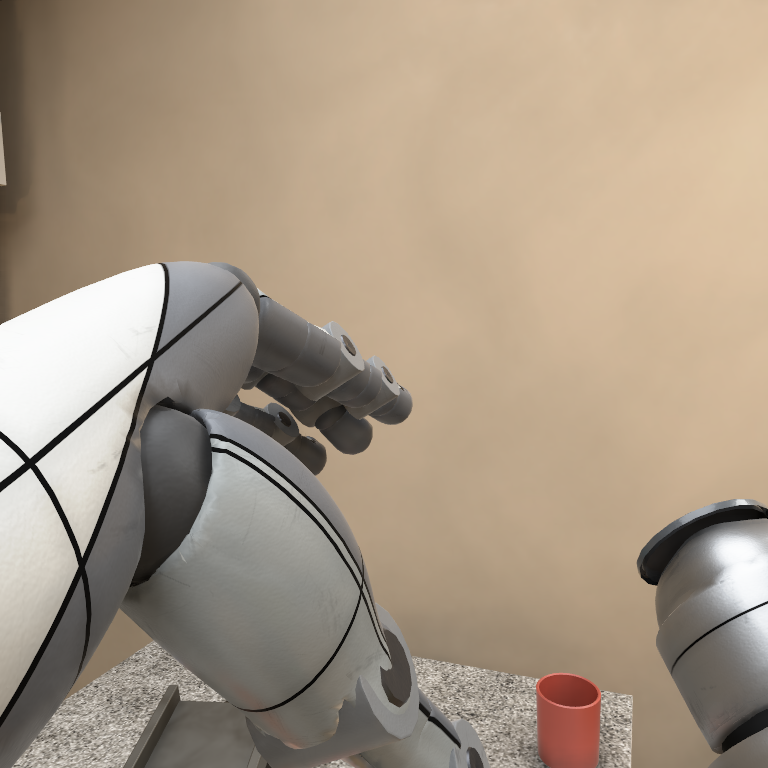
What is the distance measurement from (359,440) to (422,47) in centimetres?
111.8

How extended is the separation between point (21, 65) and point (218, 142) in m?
0.585

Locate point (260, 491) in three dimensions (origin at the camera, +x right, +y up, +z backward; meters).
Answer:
(-0.017, -0.014, -0.087)

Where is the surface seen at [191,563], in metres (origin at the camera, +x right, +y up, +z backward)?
(-0.024, -0.023, -0.082)

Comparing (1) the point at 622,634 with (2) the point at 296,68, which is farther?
(2) the point at 296,68

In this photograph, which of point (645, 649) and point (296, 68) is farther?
point (296, 68)

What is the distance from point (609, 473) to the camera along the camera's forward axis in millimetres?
1108

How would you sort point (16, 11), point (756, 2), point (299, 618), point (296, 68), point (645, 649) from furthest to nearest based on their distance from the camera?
1. point (16, 11)
2. point (296, 68)
3. point (645, 649)
4. point (756, 2)
5. point (299, 618)

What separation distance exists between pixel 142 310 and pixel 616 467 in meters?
1.105

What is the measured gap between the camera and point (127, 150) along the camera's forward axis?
1.414m

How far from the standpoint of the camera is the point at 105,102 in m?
1.423

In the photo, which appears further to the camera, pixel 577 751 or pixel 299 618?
pixel 577 751

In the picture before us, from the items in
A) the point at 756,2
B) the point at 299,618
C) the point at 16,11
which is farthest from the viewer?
the point at 16,11

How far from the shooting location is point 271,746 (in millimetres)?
104

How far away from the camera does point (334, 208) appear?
4.090ft

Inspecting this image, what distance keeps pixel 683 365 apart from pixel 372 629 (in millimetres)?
1066

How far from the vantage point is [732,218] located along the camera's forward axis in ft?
3.284

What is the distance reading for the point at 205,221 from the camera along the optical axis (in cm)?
135.8

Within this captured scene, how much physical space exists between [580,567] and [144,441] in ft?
3.838

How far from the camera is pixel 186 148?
135.7 cm

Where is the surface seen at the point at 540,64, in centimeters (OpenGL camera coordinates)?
(26.2, 53.5, -108.2)

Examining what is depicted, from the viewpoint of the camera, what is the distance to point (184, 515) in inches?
3.24

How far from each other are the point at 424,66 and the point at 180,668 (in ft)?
3.758
